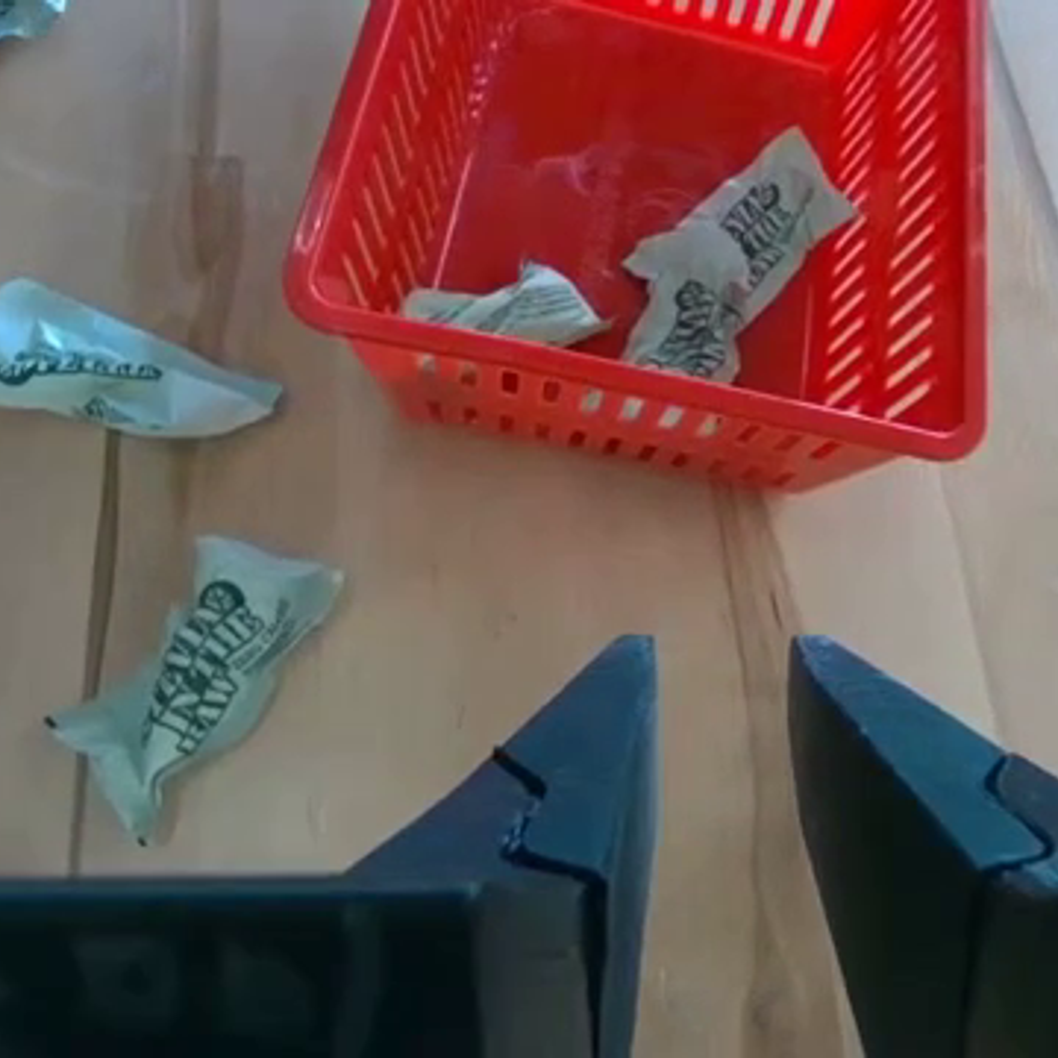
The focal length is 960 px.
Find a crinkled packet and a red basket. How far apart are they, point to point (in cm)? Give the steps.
Crinkled packet: pixel (183, 706), depth: about 16.6 cm
Red basket: pixel (551, 119), depth: about 23.1 cm
Difference across the image: about 14.2 cm
Depth difference = 23.1 - 16.6 = 6.5 cm
Total distance = sqrt(difference across the image^2 + depth difference^2) = sqrt(14.2^2 + 6.5^2) = 15.6 cm
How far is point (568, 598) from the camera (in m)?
0.193
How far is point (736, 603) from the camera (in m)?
0.199
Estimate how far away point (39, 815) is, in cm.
16.1
